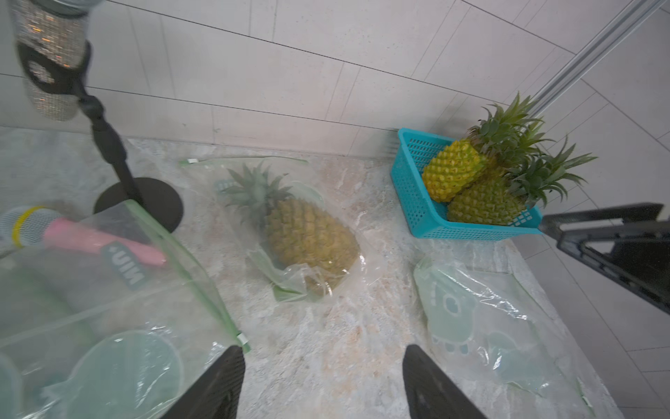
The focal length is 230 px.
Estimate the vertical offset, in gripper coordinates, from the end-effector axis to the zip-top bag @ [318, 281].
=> Shift 110 millimeters down.
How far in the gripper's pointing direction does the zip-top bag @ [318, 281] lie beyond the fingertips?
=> About 167 millimeters, forward only.
